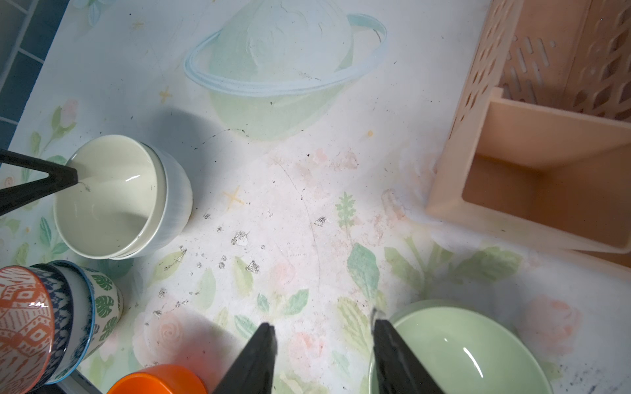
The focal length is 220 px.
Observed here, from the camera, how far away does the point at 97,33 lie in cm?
37.0

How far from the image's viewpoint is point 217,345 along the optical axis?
10.24 inches

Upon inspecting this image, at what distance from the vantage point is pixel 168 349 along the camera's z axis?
0.274 m

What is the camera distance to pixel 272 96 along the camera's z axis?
0.283 m

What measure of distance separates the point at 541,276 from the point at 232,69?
406 mm

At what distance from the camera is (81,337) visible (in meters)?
0.228

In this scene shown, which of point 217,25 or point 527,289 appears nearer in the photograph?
point 527,289

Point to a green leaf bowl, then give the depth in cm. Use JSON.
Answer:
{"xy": [105, 304], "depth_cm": 25.3}

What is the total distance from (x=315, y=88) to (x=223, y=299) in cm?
26.2

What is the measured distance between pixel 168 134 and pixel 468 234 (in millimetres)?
389

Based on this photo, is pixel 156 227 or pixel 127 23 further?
pixel 127 23

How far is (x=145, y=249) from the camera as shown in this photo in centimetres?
23.0

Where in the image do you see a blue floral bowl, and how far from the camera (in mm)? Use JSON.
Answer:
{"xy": [64, 307], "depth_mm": 219}

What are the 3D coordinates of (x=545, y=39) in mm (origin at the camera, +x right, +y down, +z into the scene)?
(221, -148, 214)

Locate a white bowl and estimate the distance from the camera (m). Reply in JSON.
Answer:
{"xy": [178, 201], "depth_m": 0.237}

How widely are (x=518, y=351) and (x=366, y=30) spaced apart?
0.319 metres

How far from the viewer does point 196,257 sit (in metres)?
0.280

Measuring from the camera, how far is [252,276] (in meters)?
0.261

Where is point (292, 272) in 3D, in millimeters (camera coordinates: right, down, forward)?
(-27, 73, 251)

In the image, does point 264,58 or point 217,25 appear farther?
point 217,25
